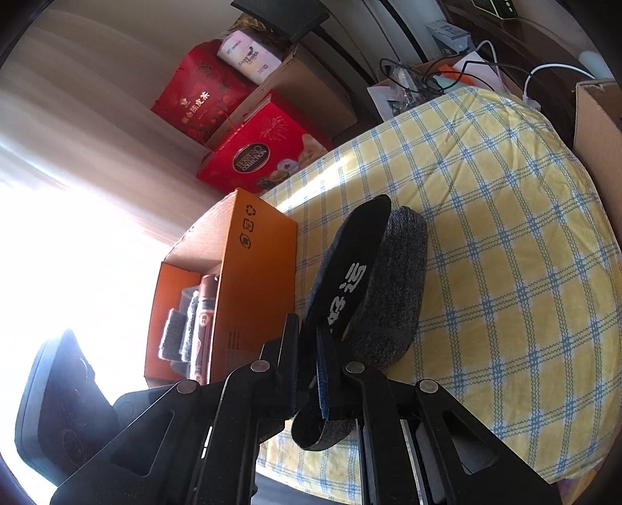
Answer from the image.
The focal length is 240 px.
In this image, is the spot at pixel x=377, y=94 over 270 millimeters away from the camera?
Yep.
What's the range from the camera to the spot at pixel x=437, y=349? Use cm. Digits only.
14.5
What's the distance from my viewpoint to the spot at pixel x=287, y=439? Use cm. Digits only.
19.3
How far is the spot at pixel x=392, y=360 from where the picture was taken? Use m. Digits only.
0.159
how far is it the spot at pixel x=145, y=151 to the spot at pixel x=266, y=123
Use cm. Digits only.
32.1
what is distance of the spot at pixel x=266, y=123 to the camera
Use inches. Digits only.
19.0
